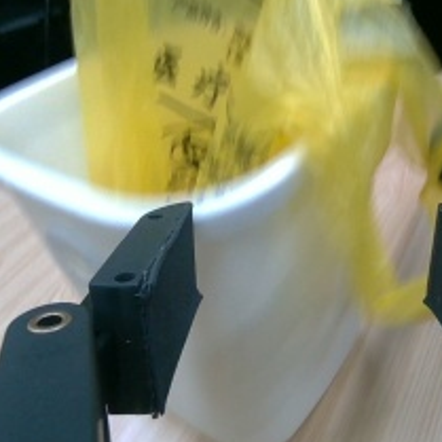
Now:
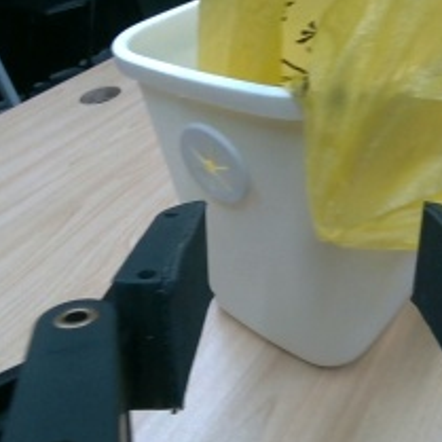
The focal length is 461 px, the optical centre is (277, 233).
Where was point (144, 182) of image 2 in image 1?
hidden
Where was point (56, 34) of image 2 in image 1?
[9, 52]
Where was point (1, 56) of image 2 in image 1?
out of view
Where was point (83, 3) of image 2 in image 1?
[36, 19]
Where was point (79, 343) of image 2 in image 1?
on the gripper
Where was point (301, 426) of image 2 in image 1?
out of view
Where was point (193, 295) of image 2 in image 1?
on the gripper
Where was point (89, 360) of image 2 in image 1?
on the gripper
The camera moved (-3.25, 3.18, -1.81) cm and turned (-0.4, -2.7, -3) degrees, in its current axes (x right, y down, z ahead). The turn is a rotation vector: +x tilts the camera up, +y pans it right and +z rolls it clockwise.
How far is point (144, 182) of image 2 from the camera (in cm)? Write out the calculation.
In image 1: hidden, so can't triangulate
Depth: about 38.9 cm
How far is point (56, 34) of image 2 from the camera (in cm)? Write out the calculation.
In image 1: (9, 52)
Lens distortion: small
With the camera's turn undone = (9, 52) rotated by (0.4, 2.7, 3) degrees = (46, 40)
Disparity in x = 46 - 56 = -10 px
Pixels from centre = 46 - 277 = -231 px
Depth = (focal length * move right - pixels from centre * move ahead) / disparity = (461 * (-3.25) - (-231) * (-1.81)) / (-10) = (-1498.25 - 418.11) / (-10) = -1916.36 / (-10) = 191.6 cm
